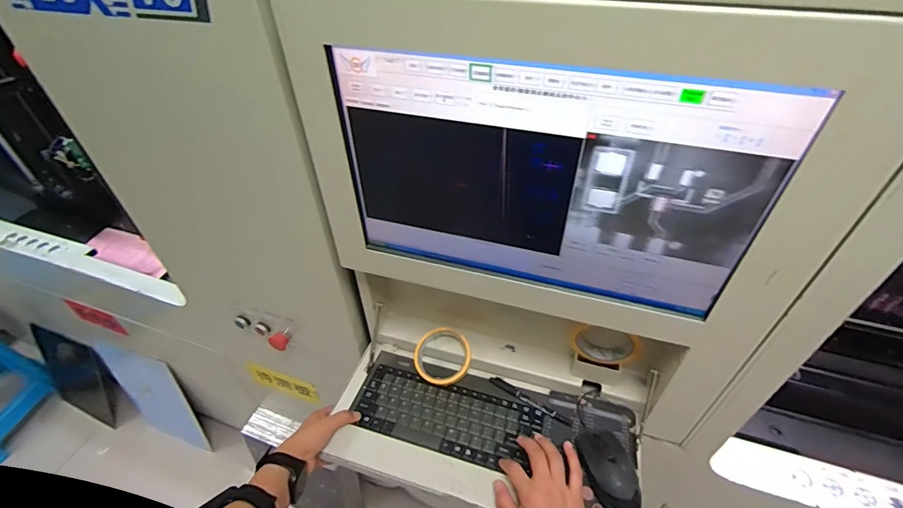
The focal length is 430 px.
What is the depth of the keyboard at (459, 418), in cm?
64.8
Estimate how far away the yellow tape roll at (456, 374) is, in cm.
70.1
